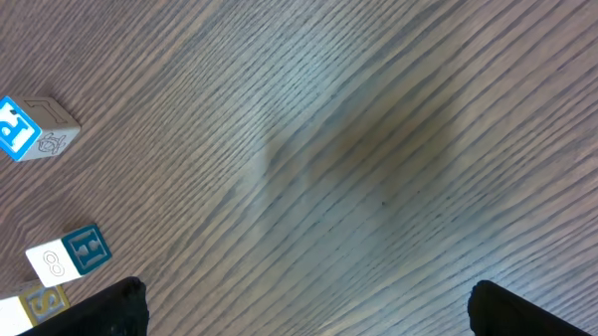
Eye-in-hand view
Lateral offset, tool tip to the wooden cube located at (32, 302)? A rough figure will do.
21 cm to the left.
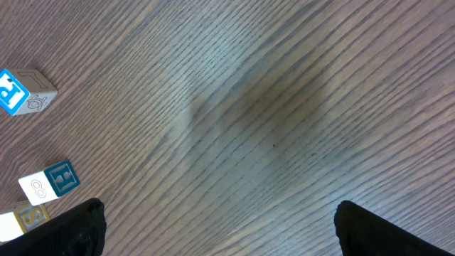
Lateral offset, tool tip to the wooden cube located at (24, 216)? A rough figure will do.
21 cm to the left.
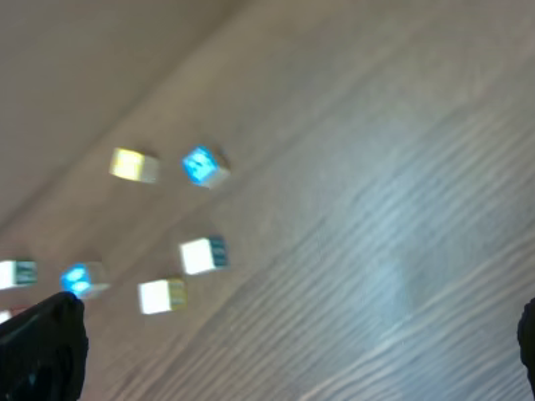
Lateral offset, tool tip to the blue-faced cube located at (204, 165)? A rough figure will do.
12 cm to the left.
